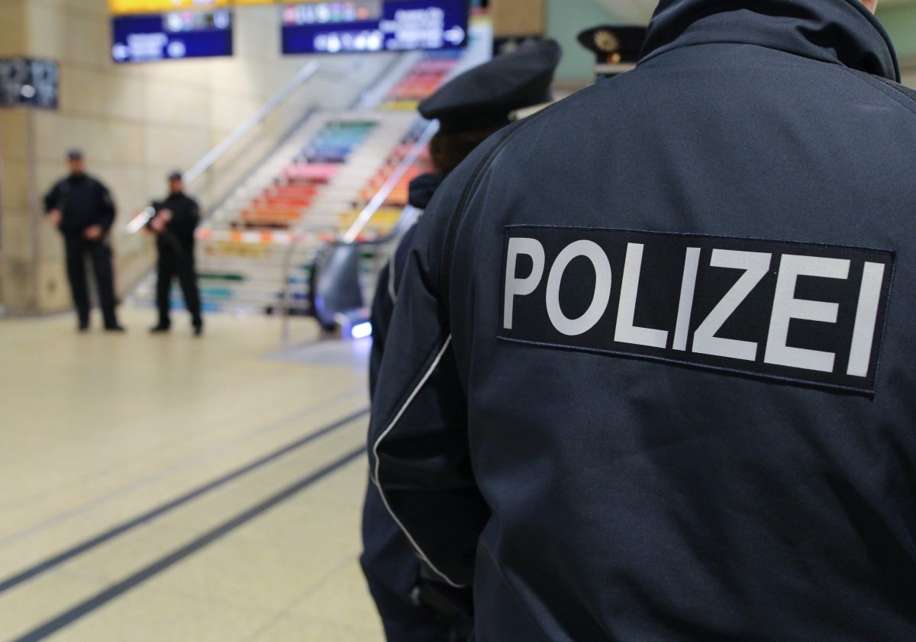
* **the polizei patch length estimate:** 0.39 m
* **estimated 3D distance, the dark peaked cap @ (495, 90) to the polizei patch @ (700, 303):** 0.87 m
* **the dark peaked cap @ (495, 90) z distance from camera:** 2.24 m
